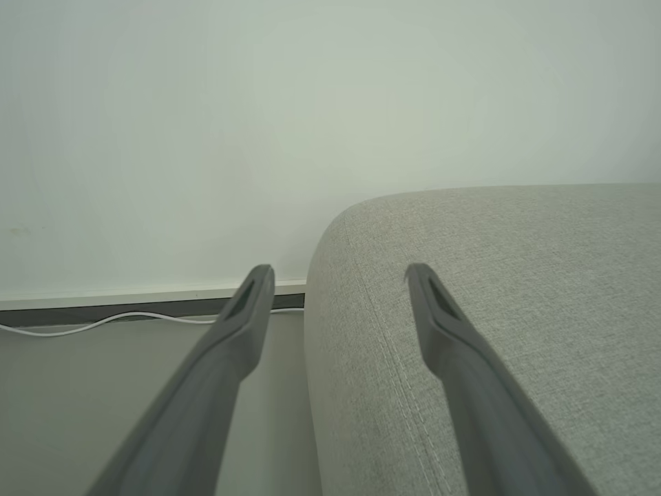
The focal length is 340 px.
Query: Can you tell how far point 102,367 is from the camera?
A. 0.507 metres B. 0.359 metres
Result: A.
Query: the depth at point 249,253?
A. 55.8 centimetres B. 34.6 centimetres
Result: A.
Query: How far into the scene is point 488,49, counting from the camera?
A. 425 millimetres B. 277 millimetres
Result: A.
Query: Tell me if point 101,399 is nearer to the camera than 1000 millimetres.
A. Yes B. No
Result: A.
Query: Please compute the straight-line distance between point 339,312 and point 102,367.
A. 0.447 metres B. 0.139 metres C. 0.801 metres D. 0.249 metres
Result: A.
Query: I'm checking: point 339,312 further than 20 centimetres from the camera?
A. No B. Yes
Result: B.
